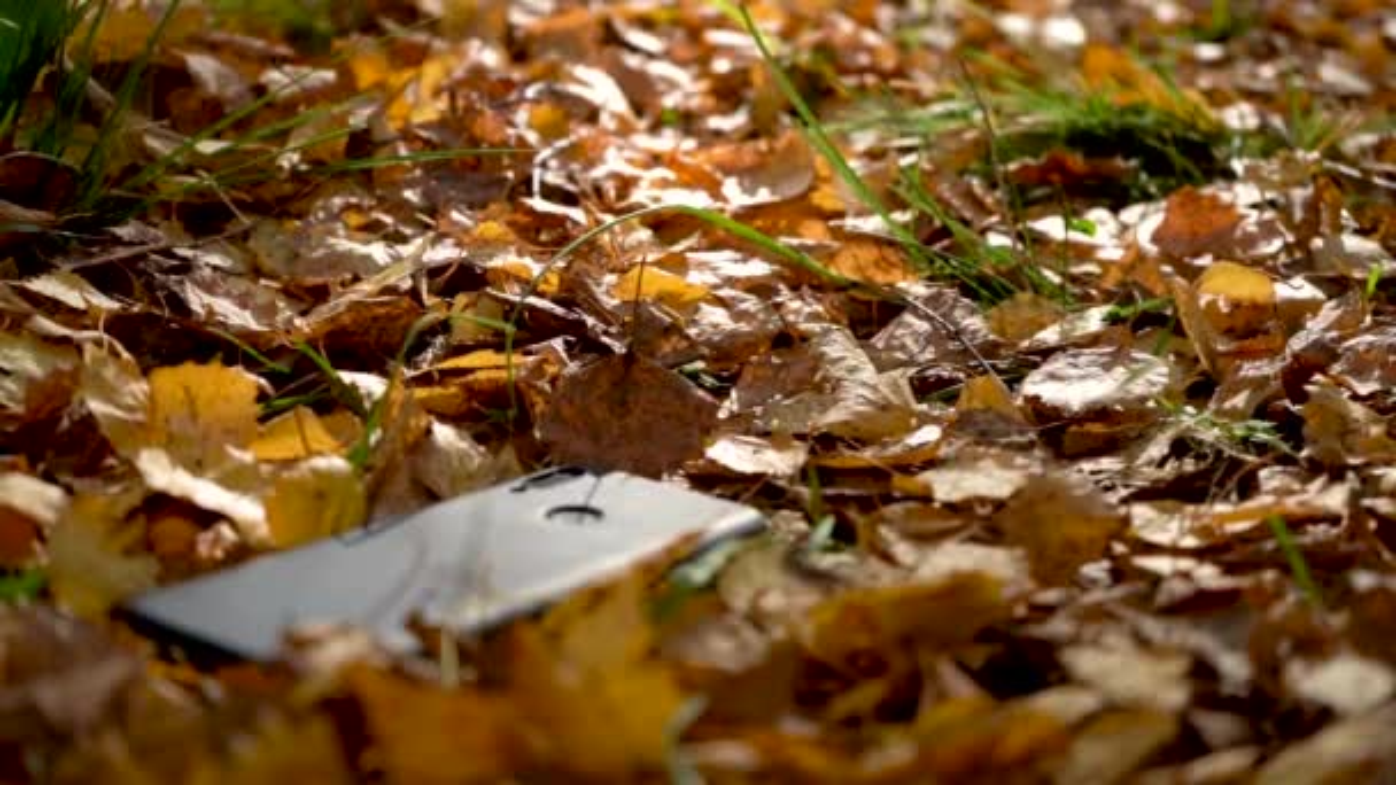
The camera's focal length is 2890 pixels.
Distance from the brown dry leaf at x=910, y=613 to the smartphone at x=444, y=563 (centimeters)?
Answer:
Straight line: 12.6 centimeters.
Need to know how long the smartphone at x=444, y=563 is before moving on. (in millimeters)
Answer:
Around 163 millimeters, longest side.
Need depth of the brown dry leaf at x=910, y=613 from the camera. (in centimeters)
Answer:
Depth: 70.6 centimeters.
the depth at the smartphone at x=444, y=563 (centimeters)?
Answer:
Maybe 75.0 centimeters.
